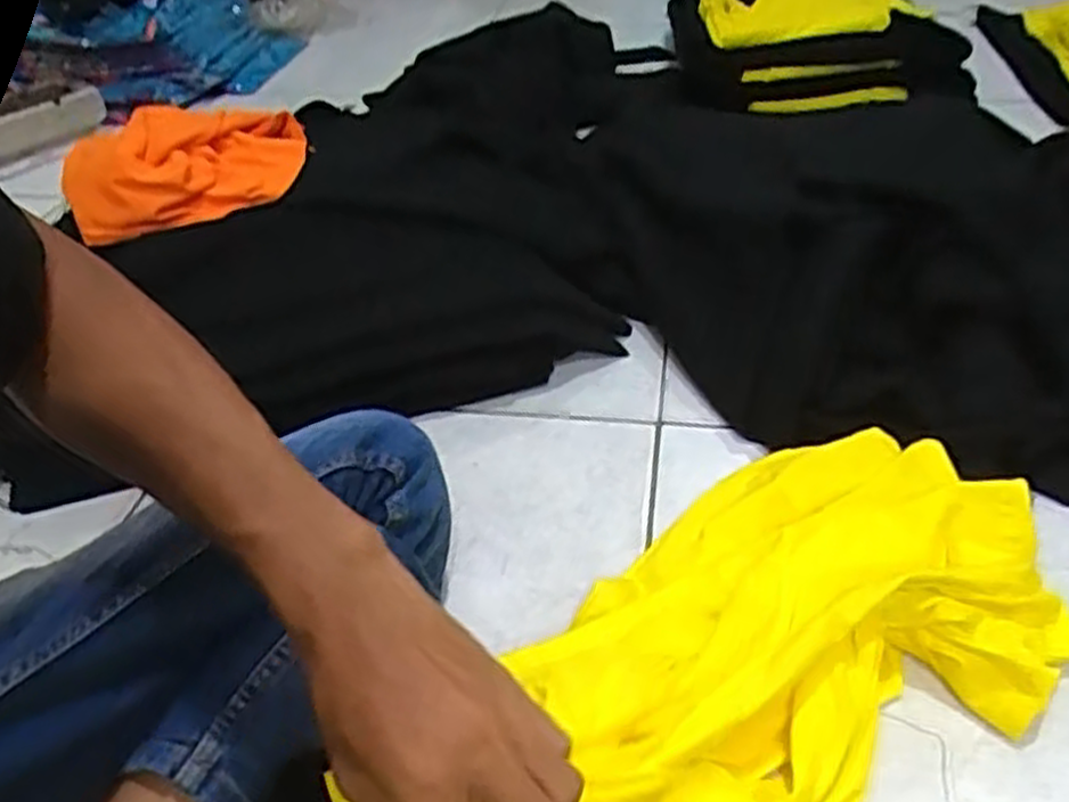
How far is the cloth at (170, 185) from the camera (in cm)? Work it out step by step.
Opposite edges: (61, 189), (305, 133)
Physical span ~ 22.8 cm
Span in pixels = sqrt((305 - 61)**2 + (189 - 133)**2) = 250 px
Focal length ~ 880 px
Distance from the camera = focal length * physical span / span in pixels = 880 * 22.8 / 250 = 80.3 cm
